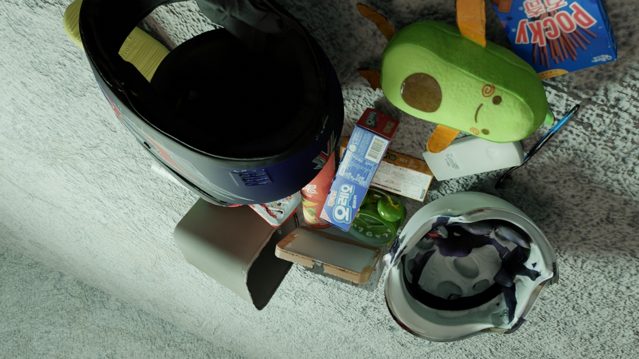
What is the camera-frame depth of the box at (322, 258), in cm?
92.4
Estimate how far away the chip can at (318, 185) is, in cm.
81.3
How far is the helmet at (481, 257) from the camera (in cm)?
72.6
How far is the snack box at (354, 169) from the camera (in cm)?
70.9
